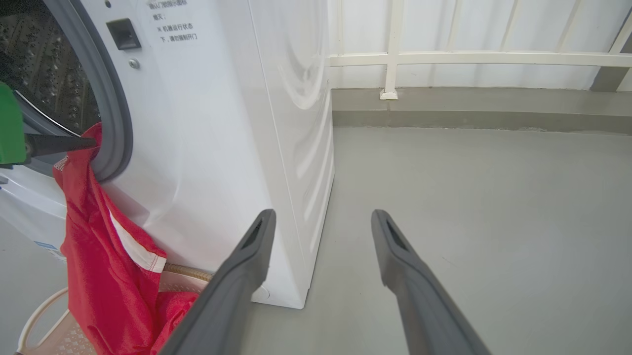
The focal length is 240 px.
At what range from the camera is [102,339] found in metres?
0.344

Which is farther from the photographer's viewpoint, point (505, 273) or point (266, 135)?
point (505, 273)

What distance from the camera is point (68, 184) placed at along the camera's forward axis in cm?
31.9

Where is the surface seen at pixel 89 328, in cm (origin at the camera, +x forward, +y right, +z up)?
(33.5, -32.9, -19.0)

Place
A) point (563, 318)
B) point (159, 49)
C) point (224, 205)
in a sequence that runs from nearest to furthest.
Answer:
point (159, 49) < point (224, 205) < point (563, 318)

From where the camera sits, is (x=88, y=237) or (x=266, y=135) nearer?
(x=266, y=135)

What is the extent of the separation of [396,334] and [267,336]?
249 mm

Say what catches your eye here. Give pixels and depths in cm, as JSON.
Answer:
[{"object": "cream railing", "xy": [469, 58], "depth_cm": 94.3}, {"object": "grey kerb", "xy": [469, 105], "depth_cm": 97.5}]

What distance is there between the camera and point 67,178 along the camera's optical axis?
1.040 ft

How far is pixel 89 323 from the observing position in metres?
0.333

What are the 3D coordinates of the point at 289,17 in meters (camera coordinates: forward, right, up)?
(0.291, -0.032, 0.222)

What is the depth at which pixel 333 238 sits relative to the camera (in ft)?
2.074

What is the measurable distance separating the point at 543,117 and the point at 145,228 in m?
1.308

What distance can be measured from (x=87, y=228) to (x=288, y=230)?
0.293 m

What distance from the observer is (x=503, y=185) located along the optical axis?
2.382ft

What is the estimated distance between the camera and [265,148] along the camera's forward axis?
251 millimetres

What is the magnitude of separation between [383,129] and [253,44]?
3.032ft

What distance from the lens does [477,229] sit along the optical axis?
2.024 ft
